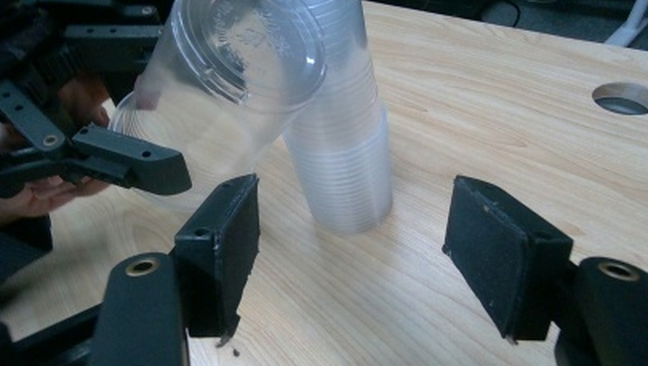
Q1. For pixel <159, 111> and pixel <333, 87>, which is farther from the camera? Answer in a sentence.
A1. Between pixel <159, 111> and pixel <333, 87>, the more distant from the lens is pixel <333, 87>.

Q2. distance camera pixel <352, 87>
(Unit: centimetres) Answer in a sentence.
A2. In camera coordinates, pixel <352, 87> has a depth of 19.0 centimetres.

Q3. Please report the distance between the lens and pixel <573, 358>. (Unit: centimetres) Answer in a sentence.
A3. Relative to the camera, pixel <573, 358> sits at a depth of 6.3 centimetres.

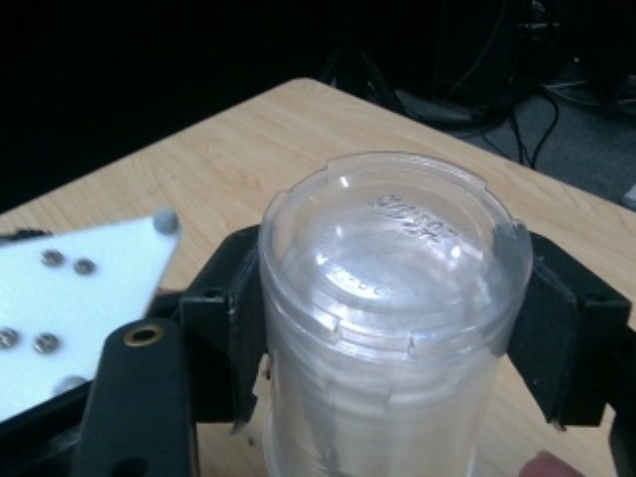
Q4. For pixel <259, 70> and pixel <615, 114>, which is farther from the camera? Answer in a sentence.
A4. Between pixel <259, 70> and pixel <615, 114>, the more distant from the lens is pixel <615, 114>.

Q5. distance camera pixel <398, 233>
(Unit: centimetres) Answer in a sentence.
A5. In camera coordinates, pixel <398, 233> has a depth of 8.4 centimetres.

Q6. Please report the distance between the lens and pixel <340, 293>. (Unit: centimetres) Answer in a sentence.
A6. Relative to the camera, pixel <340, 293> sits at a depth of 7.6 centimetres.

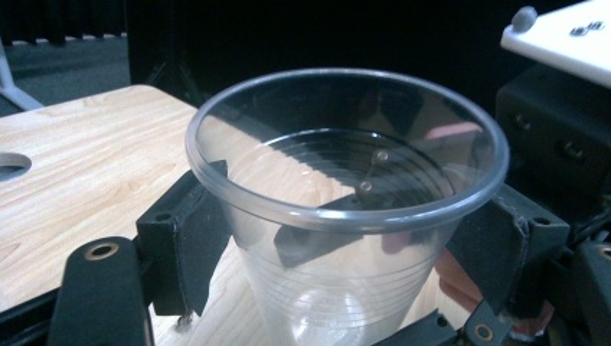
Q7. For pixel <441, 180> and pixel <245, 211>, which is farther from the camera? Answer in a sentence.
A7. Between pixel <441, 180> and pixel <245, 211>, the more distant from the lens is pixel <441, 180>.

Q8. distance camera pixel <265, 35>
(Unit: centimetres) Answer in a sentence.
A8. In camera coordinates, pixel <265, 35> has a depth of 110.2 centimetres.

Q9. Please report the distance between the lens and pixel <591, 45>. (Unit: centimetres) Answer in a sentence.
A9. Relative to the camera, pixel <591, 45> sits at a depth of 10.3 centimetres.

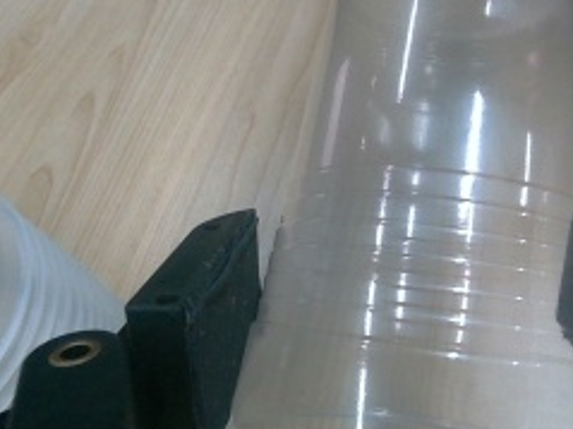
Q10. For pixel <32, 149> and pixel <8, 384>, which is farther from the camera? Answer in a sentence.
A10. Between pixel <32, 149> and pixel <8, 384>, the more distant from the lens is pixel <32, 149>.

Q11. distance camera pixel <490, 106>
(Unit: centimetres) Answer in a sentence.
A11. In camera coordinates, pixel <490, 106> has a depth of 7.0 centimetres.

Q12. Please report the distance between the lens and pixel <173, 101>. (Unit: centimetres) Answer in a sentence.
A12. Relative to the camera, pixel <173, 101> sits at a depth of 28.6 centimetres.

